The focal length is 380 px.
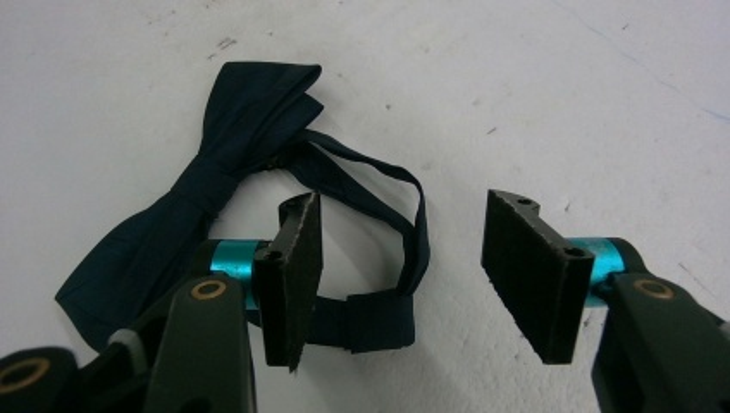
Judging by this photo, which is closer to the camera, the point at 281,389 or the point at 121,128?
the point at 281,389

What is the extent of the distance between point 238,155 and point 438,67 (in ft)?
0.316

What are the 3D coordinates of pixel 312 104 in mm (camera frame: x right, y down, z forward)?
(-21, -41, 151)

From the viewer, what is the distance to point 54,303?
13.5 cm

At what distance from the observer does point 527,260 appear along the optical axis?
3.11 inches

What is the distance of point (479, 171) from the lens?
0.496 ft

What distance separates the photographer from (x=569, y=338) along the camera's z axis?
0.071 metres

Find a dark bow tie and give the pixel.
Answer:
[185,193]

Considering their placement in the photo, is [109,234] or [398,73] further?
[398,73]

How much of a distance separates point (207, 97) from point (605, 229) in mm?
173

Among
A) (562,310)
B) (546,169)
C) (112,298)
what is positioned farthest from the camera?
(546,169)

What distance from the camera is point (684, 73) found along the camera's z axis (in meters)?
0.166

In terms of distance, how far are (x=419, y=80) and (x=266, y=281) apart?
0.420 feet

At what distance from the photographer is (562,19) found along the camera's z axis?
0.584 ft

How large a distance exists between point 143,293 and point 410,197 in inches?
3.80

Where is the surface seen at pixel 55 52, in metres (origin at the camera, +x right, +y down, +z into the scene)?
(-0.146, -0.073, 0.176)

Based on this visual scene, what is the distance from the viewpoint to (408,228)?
14.0cm

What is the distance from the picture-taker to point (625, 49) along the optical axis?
0.562ft
